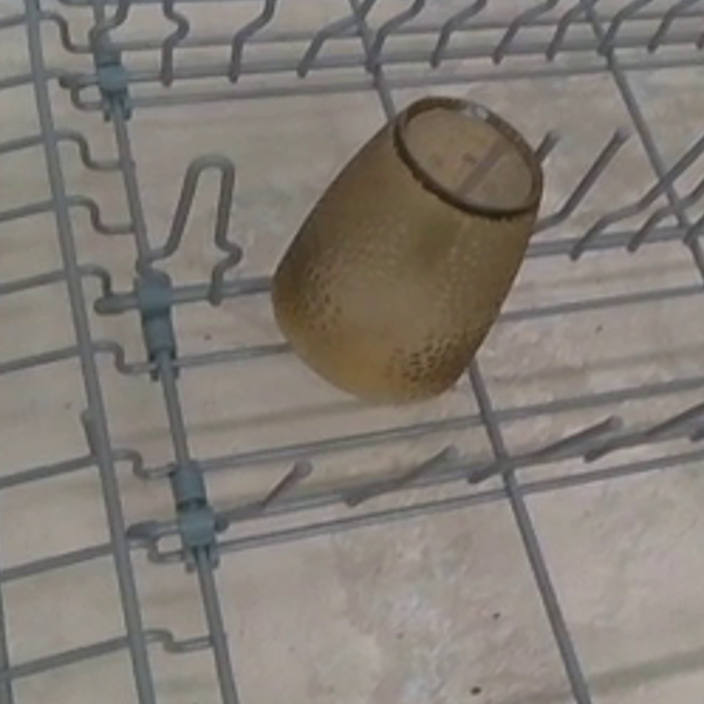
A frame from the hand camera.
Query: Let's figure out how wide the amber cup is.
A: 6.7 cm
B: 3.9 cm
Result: A: 6.7 cm
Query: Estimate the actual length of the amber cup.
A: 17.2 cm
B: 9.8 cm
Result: B: 9.8 cm
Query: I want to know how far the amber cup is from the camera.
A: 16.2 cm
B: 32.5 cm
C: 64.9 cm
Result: B: 32.5 cm
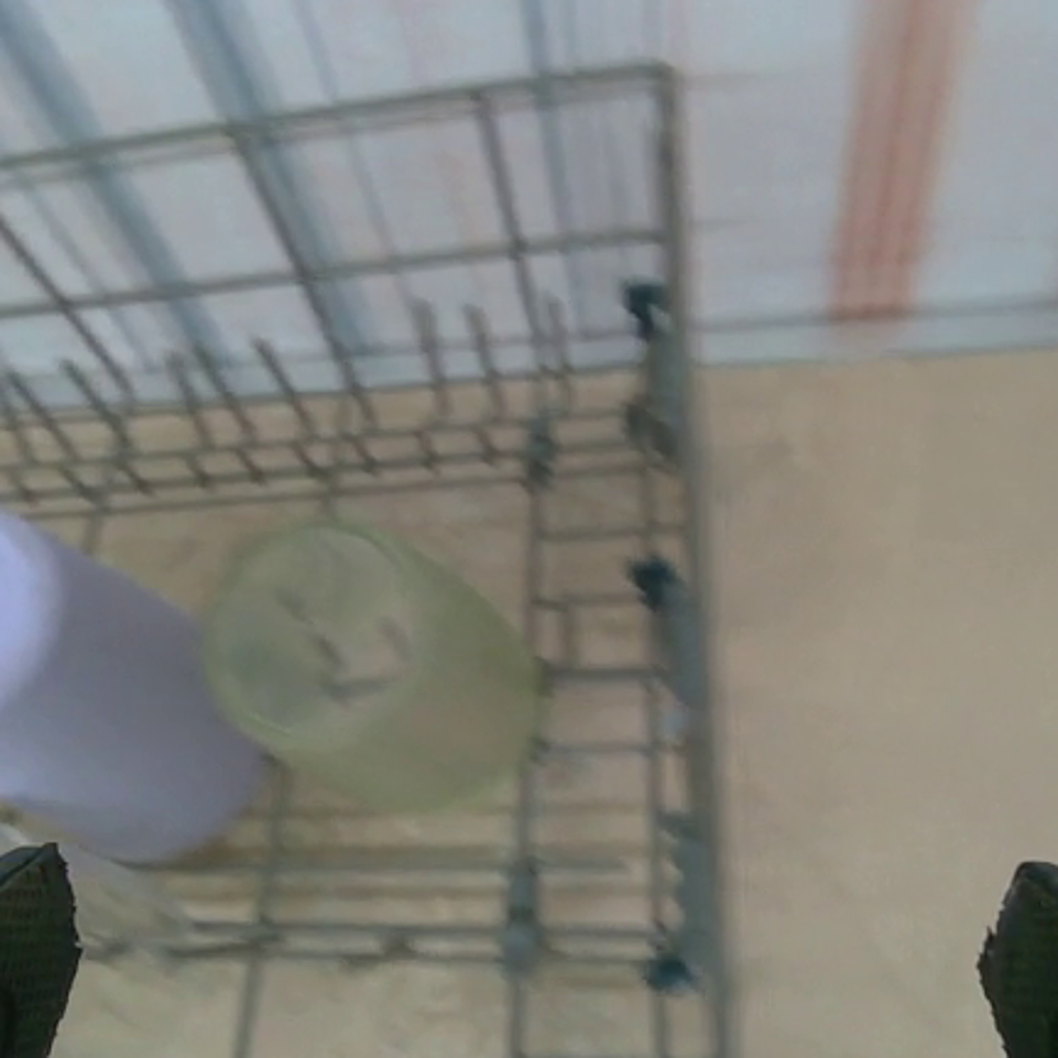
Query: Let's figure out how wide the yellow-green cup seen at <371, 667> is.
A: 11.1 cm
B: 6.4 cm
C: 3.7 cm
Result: B: 6.4 cm
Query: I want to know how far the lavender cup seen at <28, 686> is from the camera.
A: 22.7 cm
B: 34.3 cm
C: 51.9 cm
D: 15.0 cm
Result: A: 22.7 cm
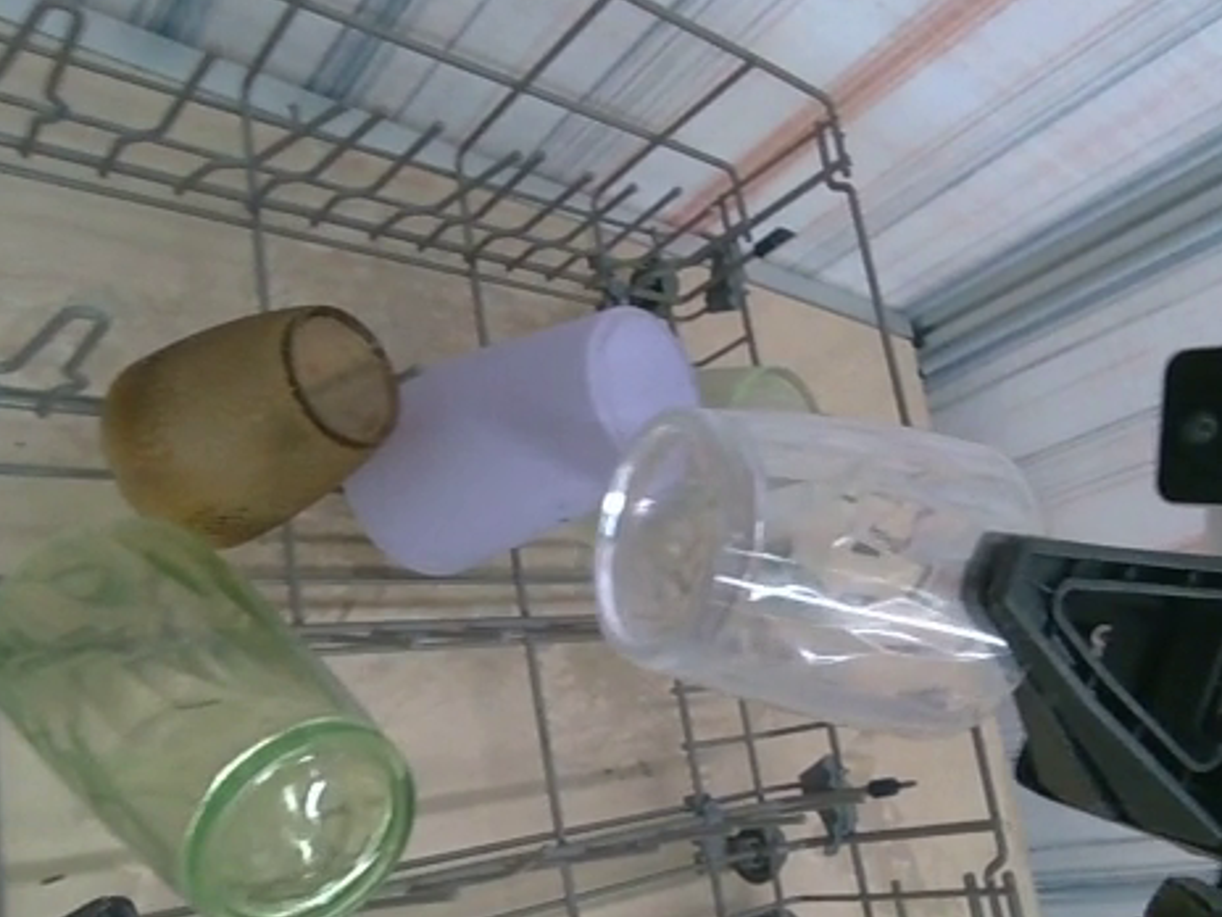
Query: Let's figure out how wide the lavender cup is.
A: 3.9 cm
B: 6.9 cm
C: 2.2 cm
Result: B: 6.9 cm
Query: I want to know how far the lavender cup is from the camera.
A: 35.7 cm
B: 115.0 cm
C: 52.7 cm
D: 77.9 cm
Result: A: 35.7 cm
